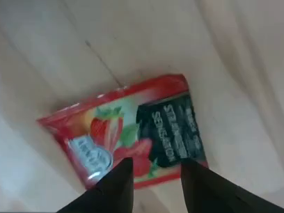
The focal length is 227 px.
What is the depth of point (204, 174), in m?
0.086
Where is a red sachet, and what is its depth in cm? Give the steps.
Location: (131, 142)
Opposite edges: (68, 158), (195, 119)
Apparent size = √((195 − 68)² + (158 − 119)²) = 133 px
True size ≈ 7.1 cm
Distance from the camera = focal length × true size / apparent size = 227 × 7.1 / 133 = 12.1 cm
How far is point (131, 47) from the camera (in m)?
0.100
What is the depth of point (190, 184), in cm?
9.1
